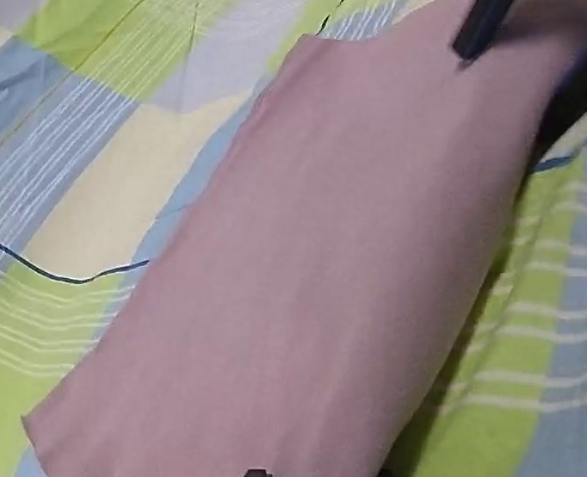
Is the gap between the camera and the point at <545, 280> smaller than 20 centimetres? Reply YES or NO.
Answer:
YES
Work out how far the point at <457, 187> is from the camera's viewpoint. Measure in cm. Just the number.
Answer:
17.1
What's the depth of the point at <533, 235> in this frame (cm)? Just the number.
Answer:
15.9
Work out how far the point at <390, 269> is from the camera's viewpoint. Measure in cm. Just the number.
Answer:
16.3
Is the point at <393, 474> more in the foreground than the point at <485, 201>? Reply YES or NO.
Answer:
YES
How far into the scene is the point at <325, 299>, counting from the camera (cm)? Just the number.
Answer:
17.3
